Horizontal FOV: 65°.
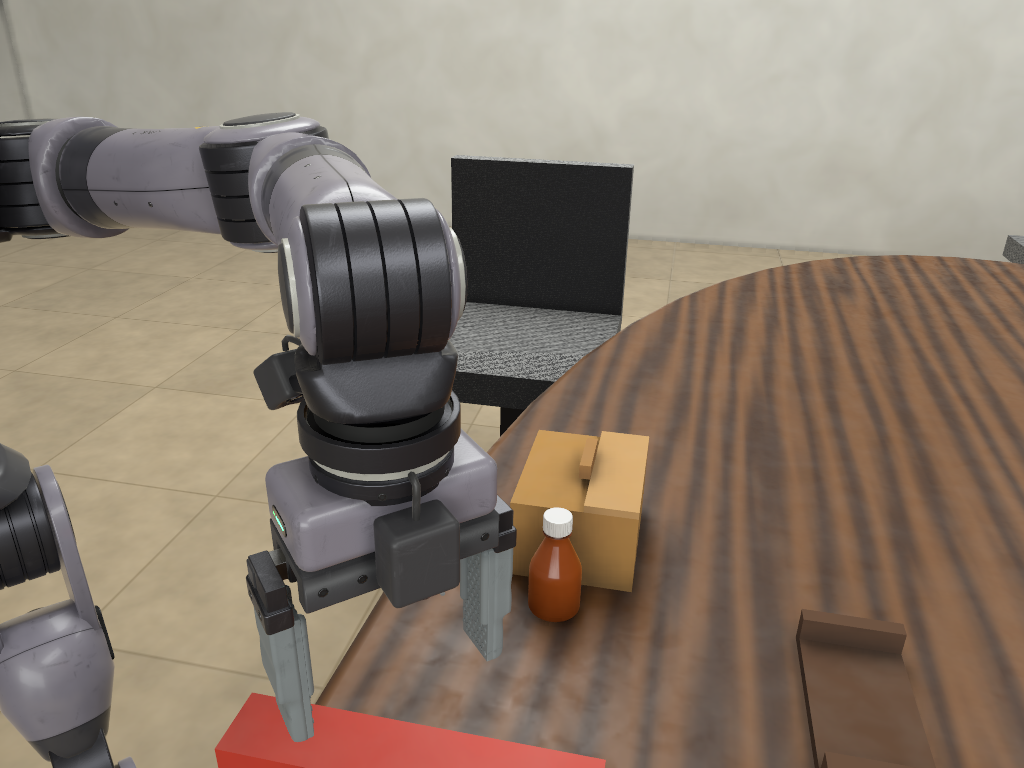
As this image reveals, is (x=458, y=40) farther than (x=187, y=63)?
No

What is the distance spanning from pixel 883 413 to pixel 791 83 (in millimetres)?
3750

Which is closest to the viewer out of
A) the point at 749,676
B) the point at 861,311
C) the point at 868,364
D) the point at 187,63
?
the point at 749,676

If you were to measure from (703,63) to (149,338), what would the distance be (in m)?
3.224

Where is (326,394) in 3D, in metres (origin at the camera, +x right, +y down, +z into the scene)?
(-0.073, 0.004, 0.316)

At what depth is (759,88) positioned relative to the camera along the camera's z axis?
445.7 cm

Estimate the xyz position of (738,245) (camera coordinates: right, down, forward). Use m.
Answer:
(1.362, -0.833, 4.834)

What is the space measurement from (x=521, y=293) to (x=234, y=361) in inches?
57.64

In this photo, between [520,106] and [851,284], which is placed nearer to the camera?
[851,284]

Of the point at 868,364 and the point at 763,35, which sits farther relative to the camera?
the point at 763,35

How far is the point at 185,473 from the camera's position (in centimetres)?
241.8

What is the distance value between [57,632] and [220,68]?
4.934 meters

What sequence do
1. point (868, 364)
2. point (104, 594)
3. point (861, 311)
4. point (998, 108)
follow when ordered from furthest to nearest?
point (998, 108), point (104, 594), point (861, 311), point (868, 364)

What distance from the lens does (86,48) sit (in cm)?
519.4

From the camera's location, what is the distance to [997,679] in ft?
2.398

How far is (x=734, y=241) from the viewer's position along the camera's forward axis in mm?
4829

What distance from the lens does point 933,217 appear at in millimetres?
4541

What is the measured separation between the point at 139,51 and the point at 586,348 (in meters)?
4.525

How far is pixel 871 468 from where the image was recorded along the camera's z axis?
1.066 meters

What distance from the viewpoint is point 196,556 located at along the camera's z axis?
205.8 cm

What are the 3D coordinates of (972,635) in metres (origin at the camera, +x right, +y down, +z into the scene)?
(0.448, 0.245, 0.782)

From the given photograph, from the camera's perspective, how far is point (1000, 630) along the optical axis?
2.589 feet

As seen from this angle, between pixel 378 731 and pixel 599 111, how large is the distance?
4.607 metres
